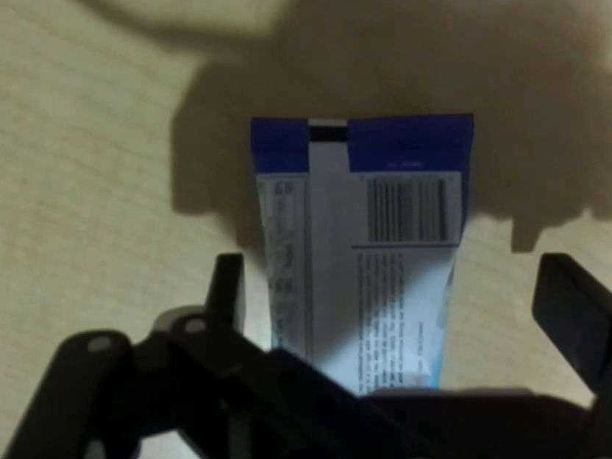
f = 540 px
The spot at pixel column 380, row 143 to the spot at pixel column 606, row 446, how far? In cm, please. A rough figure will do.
approximately 12 centimeters
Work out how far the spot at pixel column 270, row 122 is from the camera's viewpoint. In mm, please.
approximately 179 millimeters
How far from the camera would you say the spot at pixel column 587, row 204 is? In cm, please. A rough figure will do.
approximately 19 centimeters
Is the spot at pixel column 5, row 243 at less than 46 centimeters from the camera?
yes
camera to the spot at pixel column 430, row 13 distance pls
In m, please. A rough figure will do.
approximately 0.18 meters
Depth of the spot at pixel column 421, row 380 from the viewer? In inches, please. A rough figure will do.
approximately 7 inches
